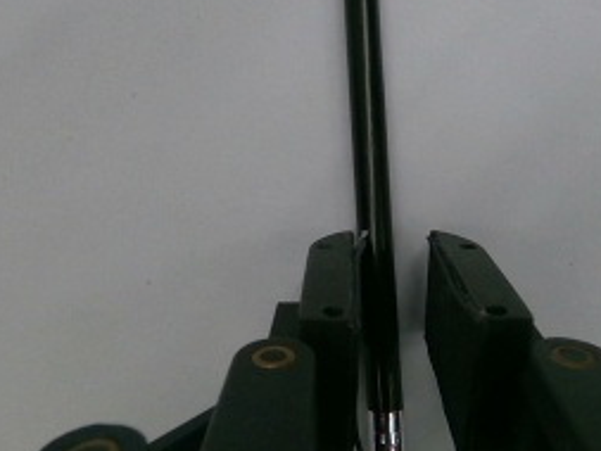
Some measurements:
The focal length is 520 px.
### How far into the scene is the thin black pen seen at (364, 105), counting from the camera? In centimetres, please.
10.9 centimetres

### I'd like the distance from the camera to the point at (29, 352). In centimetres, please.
11.5 centimetres

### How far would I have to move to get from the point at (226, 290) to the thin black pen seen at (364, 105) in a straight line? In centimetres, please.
4.9 centimetres

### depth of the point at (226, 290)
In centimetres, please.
11.2 centimetres

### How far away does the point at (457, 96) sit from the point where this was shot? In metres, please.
0.110 metres

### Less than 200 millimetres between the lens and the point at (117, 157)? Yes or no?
yes

